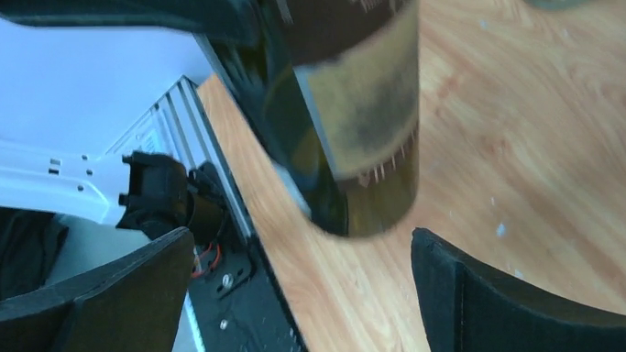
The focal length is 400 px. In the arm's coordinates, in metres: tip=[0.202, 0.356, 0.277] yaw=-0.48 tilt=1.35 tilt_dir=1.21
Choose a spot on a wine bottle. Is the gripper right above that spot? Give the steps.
Wine bottle: at (322, 83)
Spot straight below the gripper: (445, 320)
Gap right in the image ≈ 0.031 m, ignoring height (the point only appears left of the landing spot because of the viewpoint)
Gap up in the image ≈ 0.030 m
Image right, in the arm's axes = (cos(yaw), sin(yaw)) = (cos(-0.48), sin(-0.48)) = (0.887, -0.462)
Image up, in the arm's axes = (-sin(yaw), cos(yaw)) = (0.462, 0.887)
Move = gap right * image right + gap up * image up = 0.031 * (0.887, -0.462) + 0.030 * (0.462, 0.887) = (0.041, 0.012) m
Goal = tip + move = (0.202, 0.356) + (0.041, 0.012) = (0.243, 0.368) m
Length of the move = sqrt(0.041^2 + 0.012^2) = 0.043 m
Lined up (within 0.02 m)? 0.043 >= 0.02, so no
